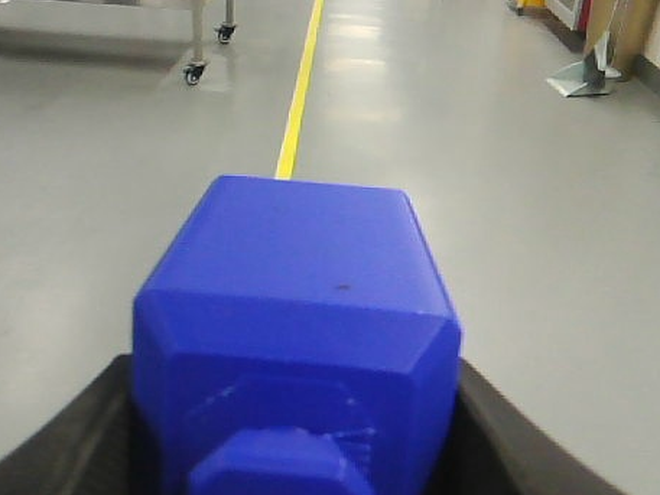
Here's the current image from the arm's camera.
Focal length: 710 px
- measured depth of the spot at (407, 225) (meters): 0.14
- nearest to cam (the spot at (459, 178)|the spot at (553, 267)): spot at (553, 267)
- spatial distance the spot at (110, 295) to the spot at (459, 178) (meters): 1.33
